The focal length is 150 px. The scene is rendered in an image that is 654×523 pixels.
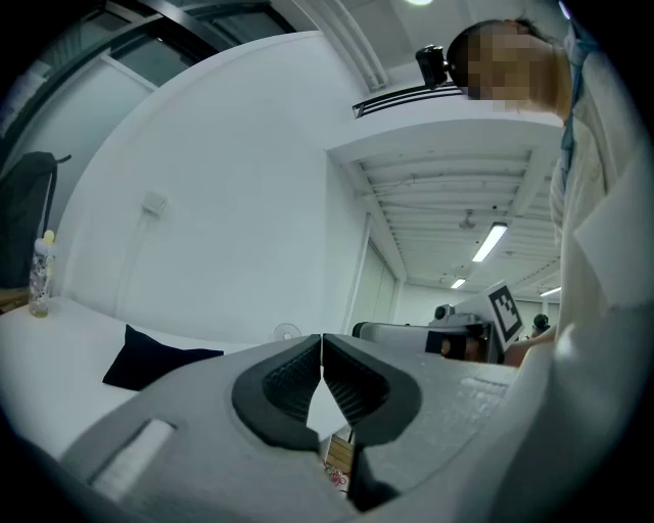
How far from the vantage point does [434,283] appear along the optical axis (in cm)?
415.3

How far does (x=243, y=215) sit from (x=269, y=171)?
1.122 feet

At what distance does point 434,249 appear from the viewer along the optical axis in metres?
2.77

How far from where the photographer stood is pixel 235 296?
2.505 ft

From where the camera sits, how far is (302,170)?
109.2cm

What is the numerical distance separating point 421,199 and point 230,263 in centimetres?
225.6

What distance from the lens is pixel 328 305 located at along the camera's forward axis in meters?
1.49

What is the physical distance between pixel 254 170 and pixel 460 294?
560.1 centimetres

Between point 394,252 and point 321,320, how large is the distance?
2645 mm

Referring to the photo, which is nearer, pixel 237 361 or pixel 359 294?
pixel 237 361

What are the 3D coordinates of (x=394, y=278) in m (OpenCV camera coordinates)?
(2.215, 0.595, 4.603)

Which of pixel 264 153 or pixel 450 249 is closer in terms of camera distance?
pixel 264 153

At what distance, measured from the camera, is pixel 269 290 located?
939 mm

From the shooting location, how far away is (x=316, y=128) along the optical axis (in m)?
1.16

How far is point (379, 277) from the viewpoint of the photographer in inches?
130.82

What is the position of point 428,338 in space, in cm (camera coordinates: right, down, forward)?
(8.7, 6.6, 10.7)

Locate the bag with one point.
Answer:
(153, 361)

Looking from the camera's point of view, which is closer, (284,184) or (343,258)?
(284,184)
